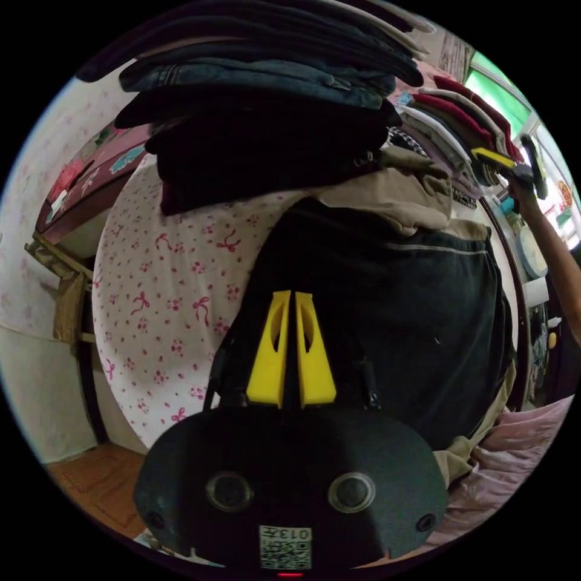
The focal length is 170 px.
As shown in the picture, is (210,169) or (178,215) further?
(178,215)

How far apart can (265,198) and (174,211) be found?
0.141m

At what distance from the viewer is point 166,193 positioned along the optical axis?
178 mm

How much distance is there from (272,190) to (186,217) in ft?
0.450

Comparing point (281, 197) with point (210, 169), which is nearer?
point (210, 169)

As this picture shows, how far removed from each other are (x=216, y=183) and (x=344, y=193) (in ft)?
0.679

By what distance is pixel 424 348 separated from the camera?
19.1cm

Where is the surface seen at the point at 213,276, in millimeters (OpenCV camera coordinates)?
(-95, -21, 194)

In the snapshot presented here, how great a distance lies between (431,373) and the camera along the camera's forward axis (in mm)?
183

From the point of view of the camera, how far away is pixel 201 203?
20.8cm

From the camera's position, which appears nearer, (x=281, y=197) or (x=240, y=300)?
(x=240, y=300)

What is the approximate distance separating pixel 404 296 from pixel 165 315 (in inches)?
12.21

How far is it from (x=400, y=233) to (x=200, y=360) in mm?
299

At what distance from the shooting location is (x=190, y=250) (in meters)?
0.198

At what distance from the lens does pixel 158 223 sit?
202 millimetres

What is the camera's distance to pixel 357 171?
24.3 centimetres

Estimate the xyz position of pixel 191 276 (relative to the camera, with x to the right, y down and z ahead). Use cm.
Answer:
(-12.5, -2.2, 19.0)

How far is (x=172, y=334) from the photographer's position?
0.168m

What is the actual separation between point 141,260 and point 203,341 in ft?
0.514

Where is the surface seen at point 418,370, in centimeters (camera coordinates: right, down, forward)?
(17.3, 10.5, 18.2)

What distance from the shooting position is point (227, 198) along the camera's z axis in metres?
0.219
